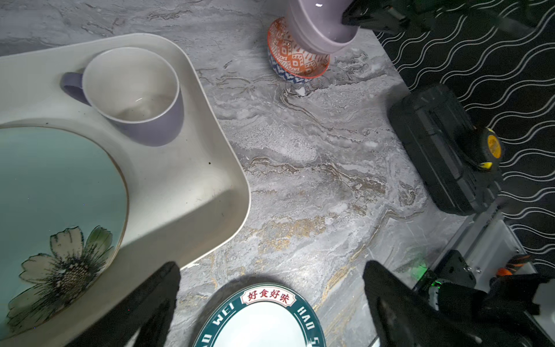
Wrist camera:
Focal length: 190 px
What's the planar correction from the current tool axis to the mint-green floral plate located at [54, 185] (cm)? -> Aligning the claw with the mint-green floral plate located at [54, 185] in the gripper's own frame takes 25.9 cm left and 3.7 cm down.
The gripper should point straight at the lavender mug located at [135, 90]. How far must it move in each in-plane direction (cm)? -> You'd go 18.3 cm left and 5.3 cm up.
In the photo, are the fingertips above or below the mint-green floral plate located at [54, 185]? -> In the photo, the fingertips are below the mint-green floral plate located at [54, 185].
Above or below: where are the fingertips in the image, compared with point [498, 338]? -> In the image, the fingertips are above point [498, 338].
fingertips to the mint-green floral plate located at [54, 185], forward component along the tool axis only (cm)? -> 13.7 cm.
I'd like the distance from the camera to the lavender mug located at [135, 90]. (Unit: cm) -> The camera is 26.1 cm from the lavender mug located at [135, 90].
